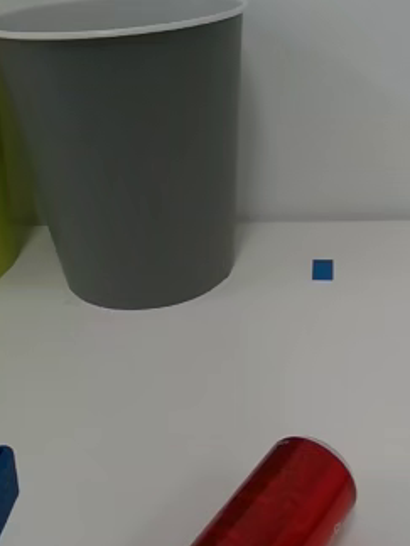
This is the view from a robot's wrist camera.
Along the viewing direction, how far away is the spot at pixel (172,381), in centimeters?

47.8 centimeters.

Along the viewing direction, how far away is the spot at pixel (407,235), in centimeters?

64.6 centimeters.

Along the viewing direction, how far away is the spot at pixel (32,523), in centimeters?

37.7 centimeters.

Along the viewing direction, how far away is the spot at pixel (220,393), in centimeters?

46.2 centimeters.

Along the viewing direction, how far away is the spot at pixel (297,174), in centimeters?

67.1 centimeters.

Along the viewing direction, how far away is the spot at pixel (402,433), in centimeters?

41.3 centimeters.

